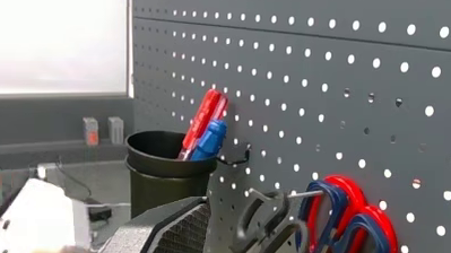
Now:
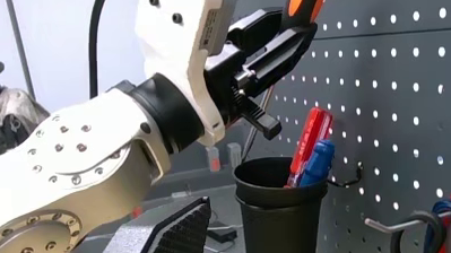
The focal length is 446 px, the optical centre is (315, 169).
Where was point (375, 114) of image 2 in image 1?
[267, 102]
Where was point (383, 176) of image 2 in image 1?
[269, 159]
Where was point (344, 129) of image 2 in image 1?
[237, 112]
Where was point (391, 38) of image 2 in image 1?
[289, 38]
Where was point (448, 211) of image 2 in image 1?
[319, 190]
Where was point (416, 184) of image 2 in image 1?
[296, 167]
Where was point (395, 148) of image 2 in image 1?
[281, 134]
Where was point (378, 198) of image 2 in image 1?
[262, 178]
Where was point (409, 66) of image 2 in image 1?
[301, 64]
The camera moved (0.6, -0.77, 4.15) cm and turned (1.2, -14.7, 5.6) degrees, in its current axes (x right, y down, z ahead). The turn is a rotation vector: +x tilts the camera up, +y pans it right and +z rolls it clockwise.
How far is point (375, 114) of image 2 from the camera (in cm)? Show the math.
Same point in image 1: (267, 102)
Lens distortion: small
With the camera's turn undone = (267, 102) rotated by (-1.2, 14.7, -5.6) degrees = (376, 111)
Parallax in y = 111 - 114 = -3 px, too small to triangulate
Depth by eye ≈ 35.5 cm
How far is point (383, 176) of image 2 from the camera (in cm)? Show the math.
Same point in image 1: (269, 159)
Lens distortion: small
With the camera's turn undone = (269, 159) rotated by (-1.2, 14.7, -5.6) degrees = (384, 167)
Parallax in y = 167 - 176 = -9 px, too small to triangulate
Depth by eye ≈ 36.0 cm
